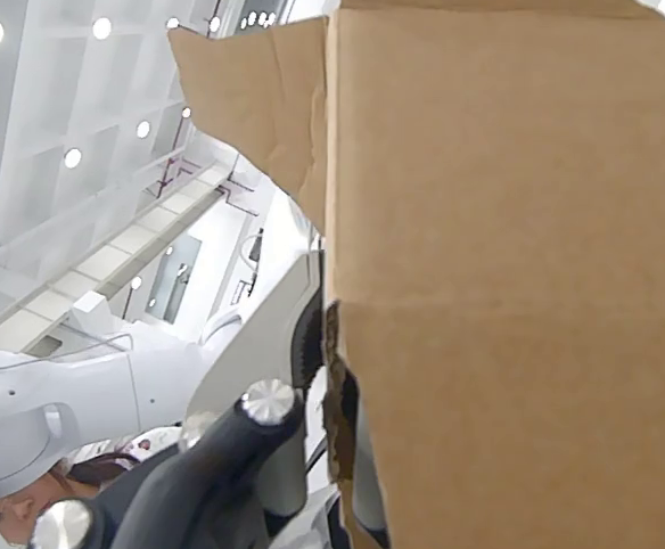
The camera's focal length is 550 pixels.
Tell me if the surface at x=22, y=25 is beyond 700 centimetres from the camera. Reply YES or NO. NO
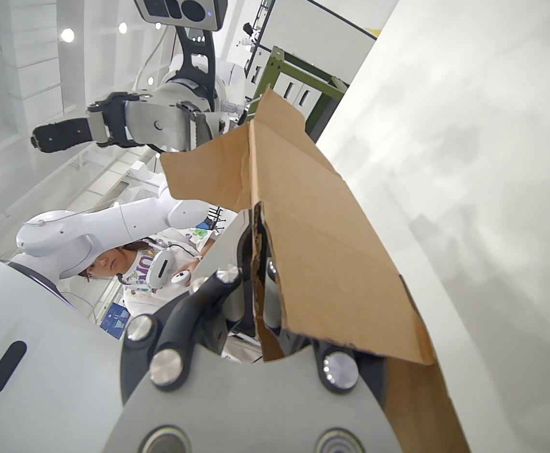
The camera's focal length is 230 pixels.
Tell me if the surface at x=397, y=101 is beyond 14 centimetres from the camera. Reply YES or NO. YES
